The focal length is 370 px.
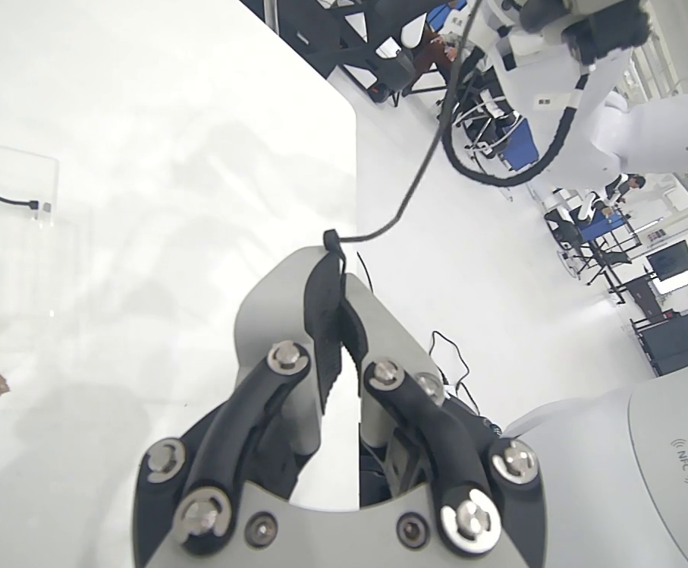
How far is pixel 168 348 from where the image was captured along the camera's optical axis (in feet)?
0.735

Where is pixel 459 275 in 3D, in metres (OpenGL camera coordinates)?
(0.795, 0.059, -2.522)

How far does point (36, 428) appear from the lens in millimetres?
164

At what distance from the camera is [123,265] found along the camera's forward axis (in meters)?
0.228

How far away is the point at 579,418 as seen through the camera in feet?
1.341

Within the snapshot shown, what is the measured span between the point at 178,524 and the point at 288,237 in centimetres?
31.0

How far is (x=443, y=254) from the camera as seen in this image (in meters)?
2.518

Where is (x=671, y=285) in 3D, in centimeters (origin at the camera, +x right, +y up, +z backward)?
(480.5, -2.7, -518.7)

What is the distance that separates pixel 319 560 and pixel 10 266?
22.5 cm

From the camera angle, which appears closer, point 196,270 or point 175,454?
point 175,454

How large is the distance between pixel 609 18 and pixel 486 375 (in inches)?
90.08

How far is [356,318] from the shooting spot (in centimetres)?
10.8

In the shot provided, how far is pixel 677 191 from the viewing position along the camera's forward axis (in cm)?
510.5

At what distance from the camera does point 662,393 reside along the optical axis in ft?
1.198

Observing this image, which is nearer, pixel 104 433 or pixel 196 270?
pixel 104 433

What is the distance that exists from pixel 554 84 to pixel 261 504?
0.844 feet

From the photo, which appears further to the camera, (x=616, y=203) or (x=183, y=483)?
(x=616, y=203)

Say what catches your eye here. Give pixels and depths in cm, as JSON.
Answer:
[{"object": "table", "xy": [148, 102], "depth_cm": 30.2}]
